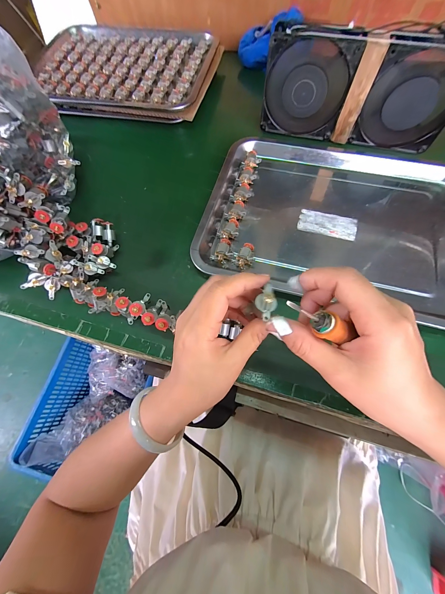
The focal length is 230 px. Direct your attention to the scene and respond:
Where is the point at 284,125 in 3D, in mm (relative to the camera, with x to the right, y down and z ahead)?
(105, -291, 397)

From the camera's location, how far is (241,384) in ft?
0.85

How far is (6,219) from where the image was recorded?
0.26 meters

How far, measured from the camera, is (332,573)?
7.28 inches

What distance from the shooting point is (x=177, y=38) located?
479 millimetres

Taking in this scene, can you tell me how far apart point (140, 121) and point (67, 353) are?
76.4cm

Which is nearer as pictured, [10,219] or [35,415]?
[10,219]

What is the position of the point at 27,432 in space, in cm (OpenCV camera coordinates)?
(-61.4, 42.7, 73.8)

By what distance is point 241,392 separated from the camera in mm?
290

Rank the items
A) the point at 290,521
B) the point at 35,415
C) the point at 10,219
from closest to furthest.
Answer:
the point at 10,219
the point at 290,521
the point at 35,415

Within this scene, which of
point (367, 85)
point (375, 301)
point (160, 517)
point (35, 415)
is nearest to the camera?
point (375, 301)

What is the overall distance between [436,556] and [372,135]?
1203 mm

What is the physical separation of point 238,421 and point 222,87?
0.71 meters

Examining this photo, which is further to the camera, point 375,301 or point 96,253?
point 96,253

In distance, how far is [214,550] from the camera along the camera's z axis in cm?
19.0

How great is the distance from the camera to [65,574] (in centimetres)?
18.9

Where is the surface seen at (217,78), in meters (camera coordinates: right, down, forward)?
(-0.011, -0.494, 0.530)

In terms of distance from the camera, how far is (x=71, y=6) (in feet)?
2.06

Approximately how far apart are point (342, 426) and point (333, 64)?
48.0 centimetres

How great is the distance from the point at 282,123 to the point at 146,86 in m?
0.25

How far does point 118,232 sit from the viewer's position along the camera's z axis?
34.9 centimetres

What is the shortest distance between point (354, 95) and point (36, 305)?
52.2 cm
